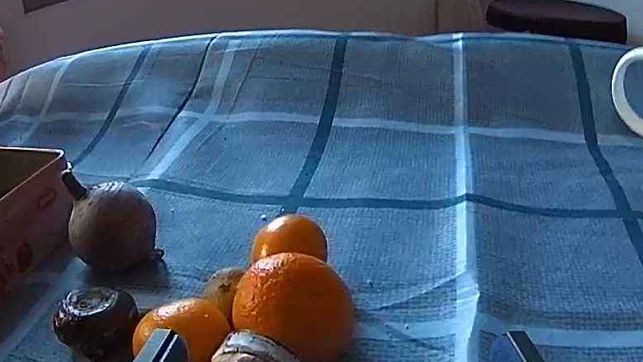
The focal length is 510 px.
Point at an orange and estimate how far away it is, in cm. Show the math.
Pixel: (291, 299)
Opposite edges: (244, 275), (352, 336)
Span in pixels = √((352 - 244)² + (336 - 275)²) = 124 px
Actual span ≈ 4.7 cm
Depth = focal length · actual span / span in pixels = 510 · 4.7 / 124 = 19.3 cm
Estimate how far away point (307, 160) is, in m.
0.35
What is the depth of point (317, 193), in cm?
31.5
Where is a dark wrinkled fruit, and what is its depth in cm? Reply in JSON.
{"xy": [94, 321], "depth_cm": 19.2}
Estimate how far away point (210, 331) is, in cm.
18.0
